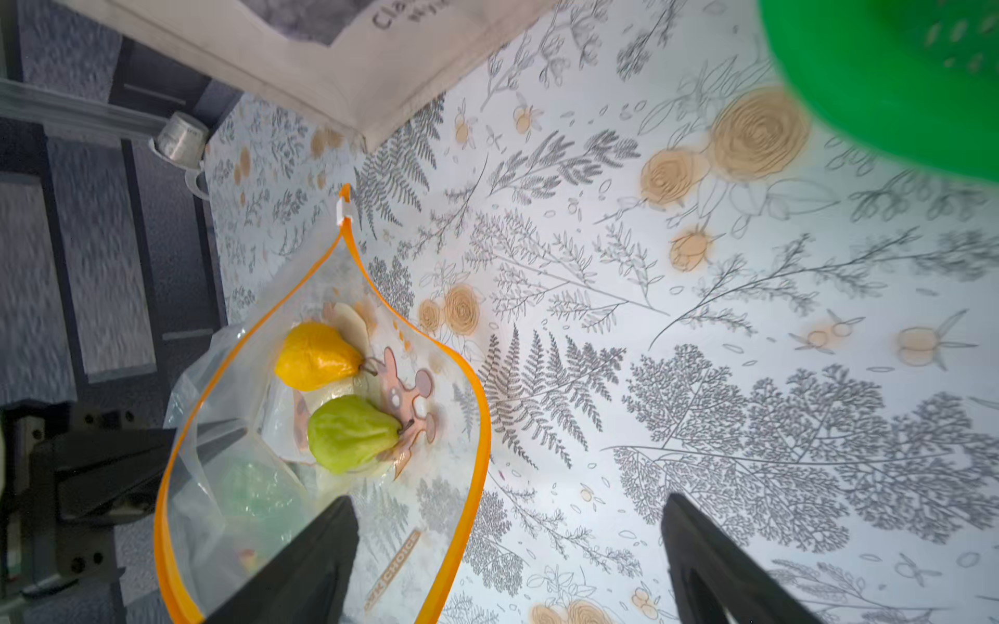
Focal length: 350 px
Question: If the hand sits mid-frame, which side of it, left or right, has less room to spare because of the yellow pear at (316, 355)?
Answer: left

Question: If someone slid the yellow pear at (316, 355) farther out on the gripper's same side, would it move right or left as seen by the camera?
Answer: left

